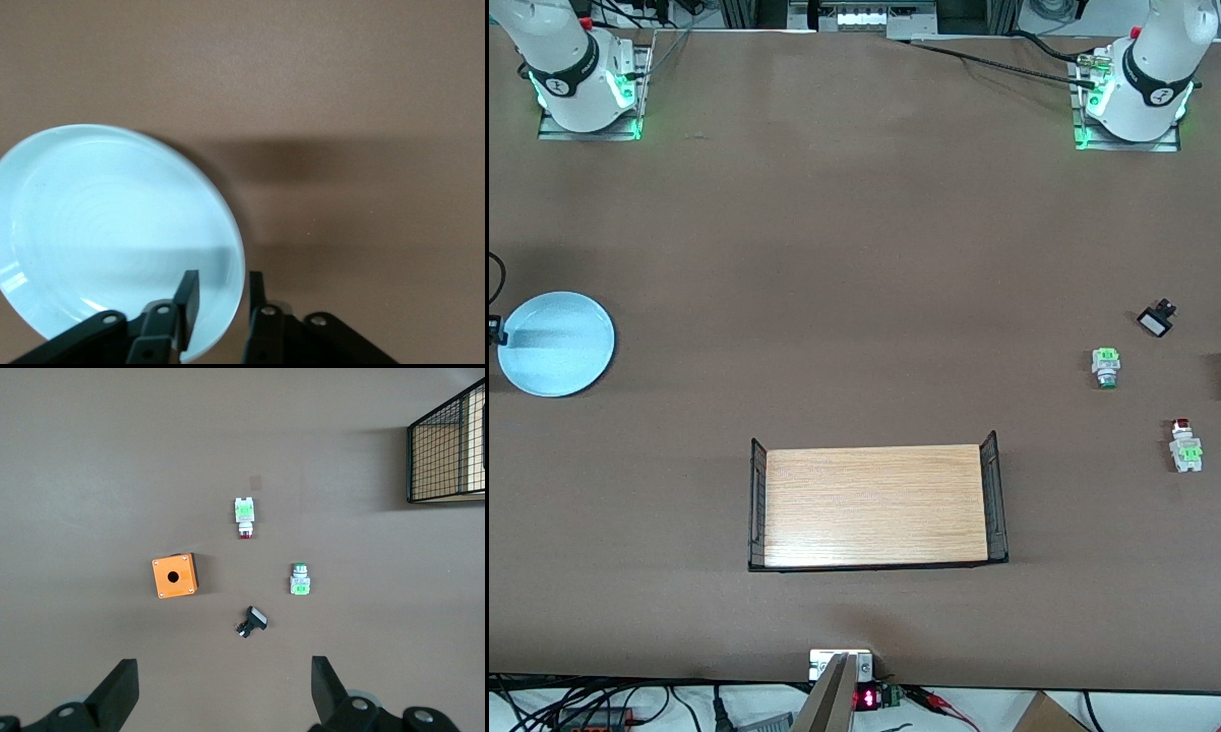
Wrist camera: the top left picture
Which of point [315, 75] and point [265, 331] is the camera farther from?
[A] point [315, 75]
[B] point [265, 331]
[A]
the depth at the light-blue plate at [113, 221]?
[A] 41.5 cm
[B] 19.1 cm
[B]
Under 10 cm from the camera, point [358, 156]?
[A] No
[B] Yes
[A]
